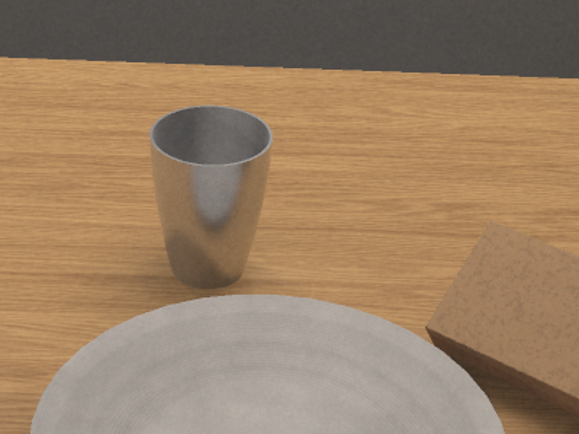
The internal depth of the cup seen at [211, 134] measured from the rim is 87 mm.
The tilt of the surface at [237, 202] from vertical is 6°.
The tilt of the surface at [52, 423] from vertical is 64°.
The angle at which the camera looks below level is 33°.
